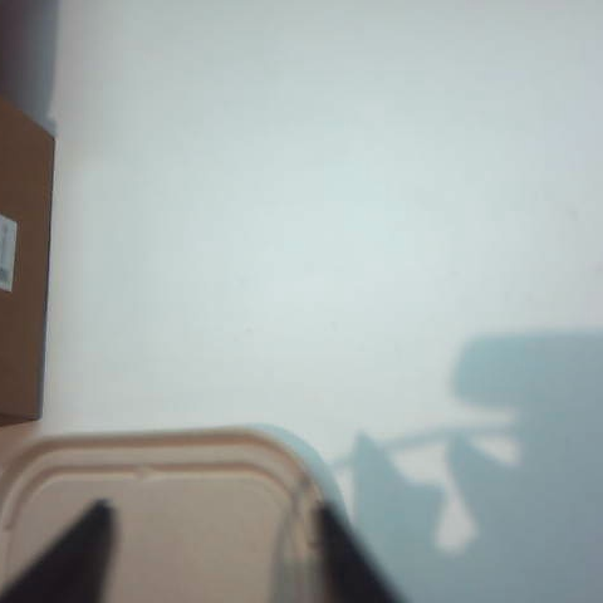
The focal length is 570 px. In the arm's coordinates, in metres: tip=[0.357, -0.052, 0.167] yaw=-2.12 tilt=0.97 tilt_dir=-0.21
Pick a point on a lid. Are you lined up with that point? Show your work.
Lid: pixel (215, 508)
Where the gripper would land if lowered straight down: (414, 515)
Offset right in the image ≈ -0.087 m
Offset up in the image ≈ -0.001 m
Image right, in the arm's axes = (cos(yaw), sin(yaw)) = (cos(-2.12), sin(-2.12)) = (-0.522, -0.853)
Image up, in the arm's axes = (-sin(yaw), cos(yaw)) = (0.853, -0.522)
Move = offset right * image right + offset up * image up = -0.087 * (-0.522, -0.853) + (-0.001) * (0.853, -0.522) = (0.045, 0.075) m
Target = tip + move = (0.357, -0.052) + (0.045, 0.075) = (0.402, 0.023) m
Length of the move = sqrt(0.045^2 + 0.075^2) = 0.087 m
Lined up (within 0.02 m)? 0.087 >= 0.02, so no
